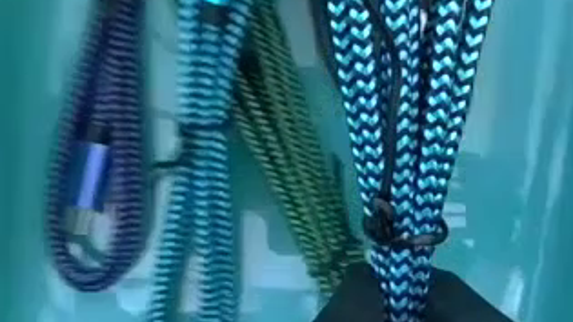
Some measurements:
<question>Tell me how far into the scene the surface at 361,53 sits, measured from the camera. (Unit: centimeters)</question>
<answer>Roughly 8.7 centimeters.</answer>
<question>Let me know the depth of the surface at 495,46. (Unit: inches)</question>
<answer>The surface at 495,46 sits about 6.7 inches away.</answer>
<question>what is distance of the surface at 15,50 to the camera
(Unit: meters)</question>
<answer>It's 0.170 meters away.</answer>
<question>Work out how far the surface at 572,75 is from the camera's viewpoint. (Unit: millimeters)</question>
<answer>Somewhere near 168 millimeters.</answer>
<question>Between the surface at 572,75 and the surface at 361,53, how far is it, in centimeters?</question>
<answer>About 11.0 centimeters apart.</answer>
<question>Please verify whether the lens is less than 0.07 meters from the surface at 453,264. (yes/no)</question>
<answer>no</answer>
